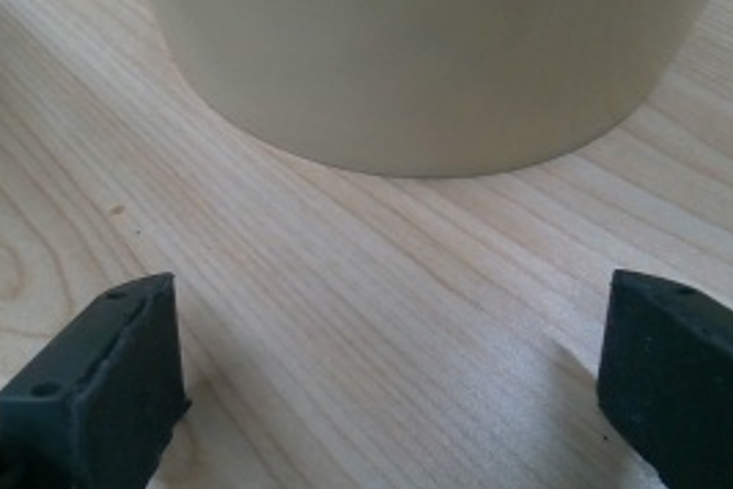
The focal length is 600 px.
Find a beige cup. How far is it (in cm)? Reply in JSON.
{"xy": [418, 56], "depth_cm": 10.0}
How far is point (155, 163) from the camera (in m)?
0.129
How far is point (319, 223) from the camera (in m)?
0.122
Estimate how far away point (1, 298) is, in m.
0.113
